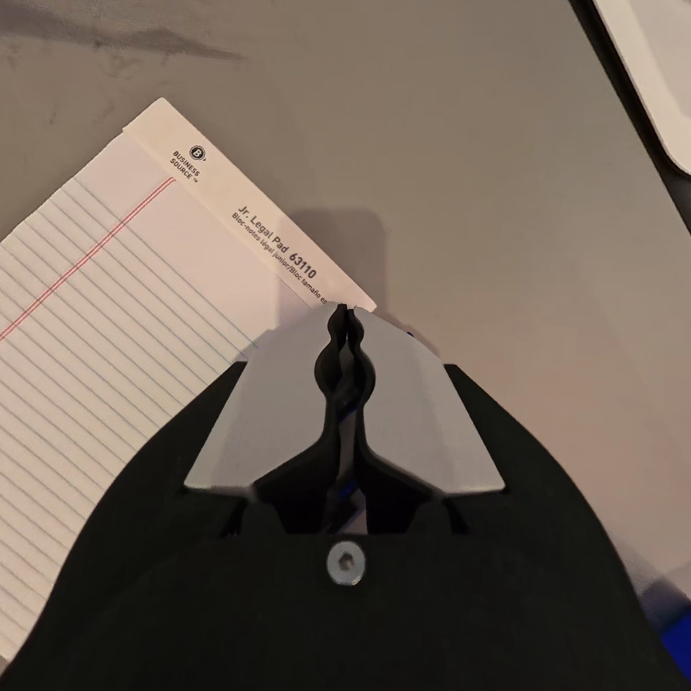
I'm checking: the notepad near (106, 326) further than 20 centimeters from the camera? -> No
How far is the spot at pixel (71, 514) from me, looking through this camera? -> 13.9 centimeters
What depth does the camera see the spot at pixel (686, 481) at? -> 17.1 centimeters
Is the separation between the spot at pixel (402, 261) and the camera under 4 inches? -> No
